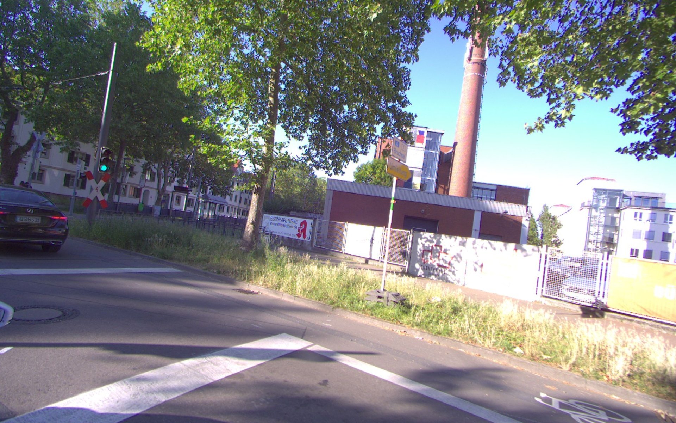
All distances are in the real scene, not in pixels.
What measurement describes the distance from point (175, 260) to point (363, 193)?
1811 cm

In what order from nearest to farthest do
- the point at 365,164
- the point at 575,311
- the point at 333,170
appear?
the point at 575,311 < the point at 333,170 < the point at 365,164

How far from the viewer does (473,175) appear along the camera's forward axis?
51.6 meters

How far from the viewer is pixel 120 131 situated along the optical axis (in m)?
24.9

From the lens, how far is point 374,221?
85.5 ft

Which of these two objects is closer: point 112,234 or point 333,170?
point 112,234

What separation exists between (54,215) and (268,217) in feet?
53.9

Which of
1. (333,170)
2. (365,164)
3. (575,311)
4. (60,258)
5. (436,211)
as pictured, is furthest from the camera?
(365,164)

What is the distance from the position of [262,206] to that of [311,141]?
3.91 meters

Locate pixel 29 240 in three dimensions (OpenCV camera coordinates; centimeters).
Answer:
(-636, 39, 712)

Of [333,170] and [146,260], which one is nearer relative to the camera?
[146,260]

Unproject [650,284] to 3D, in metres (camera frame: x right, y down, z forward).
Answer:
(8.32, 1.62, 9.28)

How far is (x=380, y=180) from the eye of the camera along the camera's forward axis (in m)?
49.0

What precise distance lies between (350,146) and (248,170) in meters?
6.68

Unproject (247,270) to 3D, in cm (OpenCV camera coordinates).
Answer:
(-226, 117, 856)

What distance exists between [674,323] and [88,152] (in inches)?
2229

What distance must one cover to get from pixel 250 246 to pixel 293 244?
9173 mm

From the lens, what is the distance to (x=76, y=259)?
7998mm

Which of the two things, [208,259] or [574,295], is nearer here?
[208,259]

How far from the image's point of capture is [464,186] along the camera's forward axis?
50776 millimetres

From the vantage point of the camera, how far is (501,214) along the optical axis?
25.5 m

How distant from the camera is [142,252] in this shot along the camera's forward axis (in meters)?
10.1

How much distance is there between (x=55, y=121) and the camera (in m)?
24.4
